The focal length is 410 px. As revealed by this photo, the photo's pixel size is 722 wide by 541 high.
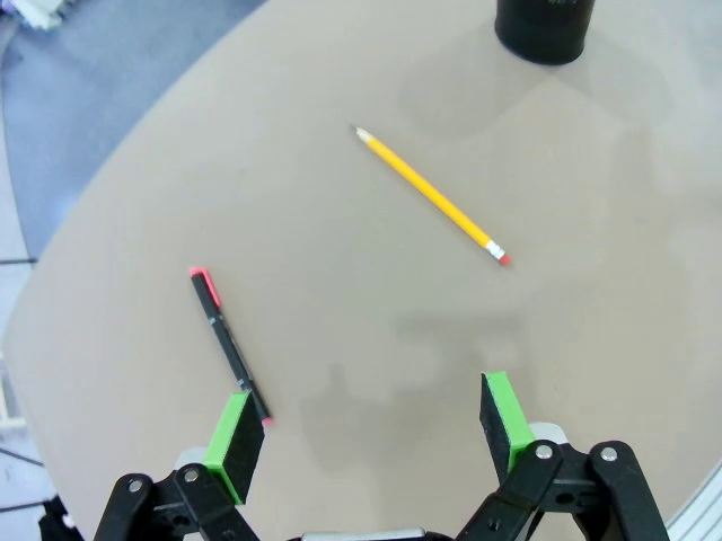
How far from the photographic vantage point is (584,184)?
0.861ft

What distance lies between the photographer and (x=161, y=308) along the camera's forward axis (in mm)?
327

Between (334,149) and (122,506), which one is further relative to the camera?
(334,149)

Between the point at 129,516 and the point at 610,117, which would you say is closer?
the point at 129,516

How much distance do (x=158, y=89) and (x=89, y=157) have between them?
0.52 m

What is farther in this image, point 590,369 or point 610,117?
point 610,117

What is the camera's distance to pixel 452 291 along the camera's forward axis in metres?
0.27

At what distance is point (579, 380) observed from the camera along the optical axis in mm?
242

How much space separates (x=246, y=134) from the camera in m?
0.34

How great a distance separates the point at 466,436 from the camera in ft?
0.83

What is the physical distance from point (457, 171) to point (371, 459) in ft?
0.70

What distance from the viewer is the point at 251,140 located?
0.34 m

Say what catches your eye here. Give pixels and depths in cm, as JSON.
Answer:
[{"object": "yellow pencil", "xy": [431, 197], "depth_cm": 28.3}, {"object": "holder", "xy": [544, 27], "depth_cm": 24.5}]

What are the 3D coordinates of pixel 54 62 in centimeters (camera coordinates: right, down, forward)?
(-234.7, -164.9, 214.2)

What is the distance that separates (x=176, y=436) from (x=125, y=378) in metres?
0.08

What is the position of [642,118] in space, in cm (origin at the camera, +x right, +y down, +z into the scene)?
(22.5, -12.9, 25.8)

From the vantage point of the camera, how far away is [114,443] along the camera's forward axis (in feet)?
1.04

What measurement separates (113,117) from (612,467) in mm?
2341
